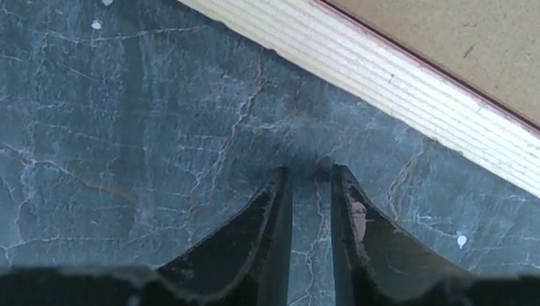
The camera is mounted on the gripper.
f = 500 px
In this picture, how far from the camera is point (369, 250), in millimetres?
84 mm

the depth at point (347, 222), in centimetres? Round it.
10 cm

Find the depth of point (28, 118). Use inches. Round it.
6 in

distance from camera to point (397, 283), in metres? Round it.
0.07 m

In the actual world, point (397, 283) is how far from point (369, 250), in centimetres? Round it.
2 cm

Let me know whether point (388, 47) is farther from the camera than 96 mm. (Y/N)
Y

